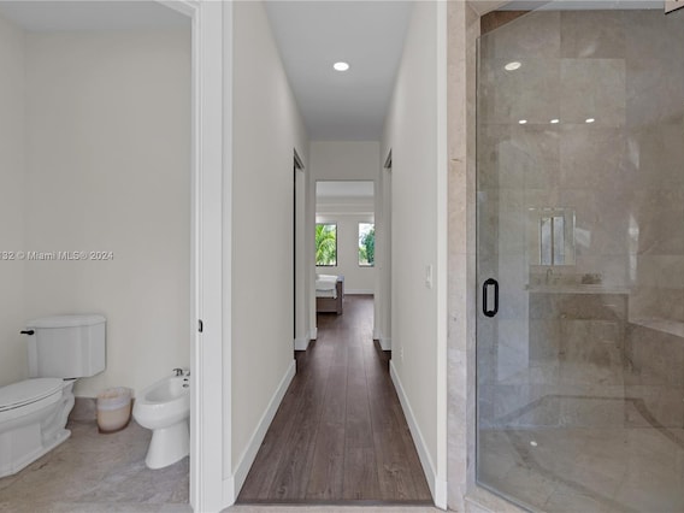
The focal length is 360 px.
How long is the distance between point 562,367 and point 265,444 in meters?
1.83

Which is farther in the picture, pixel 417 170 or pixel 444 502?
pixel 417 170

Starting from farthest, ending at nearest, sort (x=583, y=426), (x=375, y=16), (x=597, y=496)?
(x=375, y=16), (x=583, y=426), (x=597, y=496)

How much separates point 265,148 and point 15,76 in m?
1.89

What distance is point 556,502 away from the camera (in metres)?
1.62

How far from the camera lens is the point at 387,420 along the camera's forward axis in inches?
102

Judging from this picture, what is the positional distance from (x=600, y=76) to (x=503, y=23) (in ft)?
1.94

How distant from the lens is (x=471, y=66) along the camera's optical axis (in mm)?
1667

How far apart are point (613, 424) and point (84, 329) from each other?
3306 millimetres

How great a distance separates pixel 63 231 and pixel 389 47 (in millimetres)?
2800

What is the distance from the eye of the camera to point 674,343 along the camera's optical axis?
1559 millimetres

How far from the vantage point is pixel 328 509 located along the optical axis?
5.47ft

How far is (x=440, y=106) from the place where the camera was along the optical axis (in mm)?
1705

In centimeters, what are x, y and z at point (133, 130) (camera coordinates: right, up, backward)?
(-153, 92, -263)

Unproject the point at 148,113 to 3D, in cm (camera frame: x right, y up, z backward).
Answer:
(-142, 105, -263)

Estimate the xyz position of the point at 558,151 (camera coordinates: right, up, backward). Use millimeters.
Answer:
(1166, 568, -1918)

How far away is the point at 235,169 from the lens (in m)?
1.78

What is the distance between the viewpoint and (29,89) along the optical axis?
2616mm

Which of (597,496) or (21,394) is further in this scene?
(21,394)

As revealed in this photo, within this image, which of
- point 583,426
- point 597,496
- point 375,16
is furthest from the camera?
point 375,16

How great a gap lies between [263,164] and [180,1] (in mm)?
947

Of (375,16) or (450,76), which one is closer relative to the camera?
(450,76)

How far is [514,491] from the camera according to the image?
1678 mm
